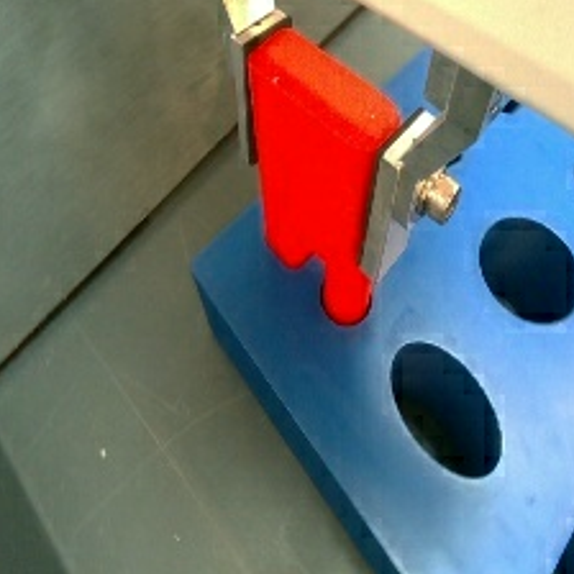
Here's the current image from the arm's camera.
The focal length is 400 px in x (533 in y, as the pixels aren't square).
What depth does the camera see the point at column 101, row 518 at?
7.5 inches.
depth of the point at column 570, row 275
7.0 inches.
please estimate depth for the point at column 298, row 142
5.0 inches.
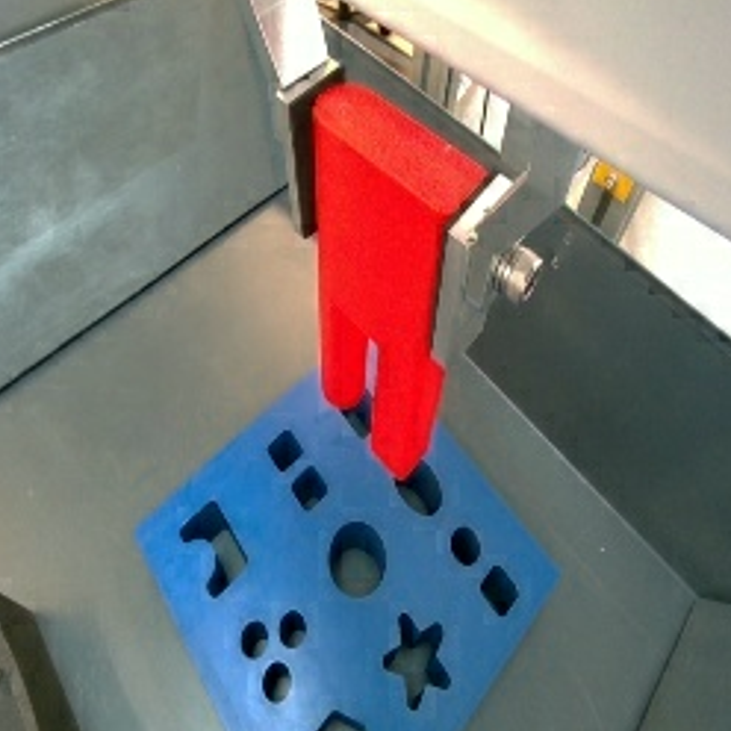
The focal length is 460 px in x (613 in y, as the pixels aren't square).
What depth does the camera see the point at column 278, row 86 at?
4.9 inches.
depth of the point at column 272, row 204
22.6 inches.
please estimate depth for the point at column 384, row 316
5.5 inches.
